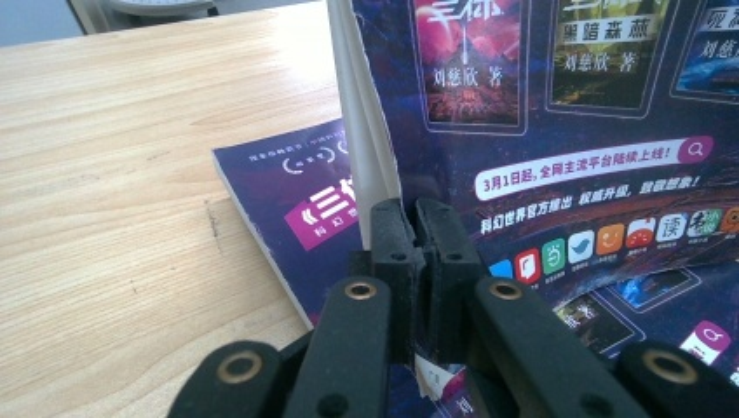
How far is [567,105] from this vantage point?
0.122 metres

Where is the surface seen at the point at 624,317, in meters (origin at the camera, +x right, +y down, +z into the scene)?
(0.109, 0.047, 0.161)

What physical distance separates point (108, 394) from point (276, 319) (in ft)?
0.230

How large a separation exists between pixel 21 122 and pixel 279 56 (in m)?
0.197

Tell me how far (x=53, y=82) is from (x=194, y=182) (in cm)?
17.8

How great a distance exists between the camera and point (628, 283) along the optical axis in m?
0.174

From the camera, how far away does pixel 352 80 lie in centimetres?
9.7

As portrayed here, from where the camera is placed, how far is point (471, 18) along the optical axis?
0.322ft

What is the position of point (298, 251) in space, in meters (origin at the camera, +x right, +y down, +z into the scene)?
(-0.032, 0.019, 0.167)

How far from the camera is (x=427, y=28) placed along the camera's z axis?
97 millimetres

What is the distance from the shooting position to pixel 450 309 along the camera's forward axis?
79 millimetres

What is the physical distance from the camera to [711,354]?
0.145 metres

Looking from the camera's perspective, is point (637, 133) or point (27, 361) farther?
point (27, 361)

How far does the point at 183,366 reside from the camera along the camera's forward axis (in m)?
0.160

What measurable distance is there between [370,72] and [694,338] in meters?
0.167

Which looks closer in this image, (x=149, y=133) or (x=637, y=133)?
(x=637, y=133)

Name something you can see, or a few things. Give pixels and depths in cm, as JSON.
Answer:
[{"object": "cover", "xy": [593, 131], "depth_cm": 13.0}]
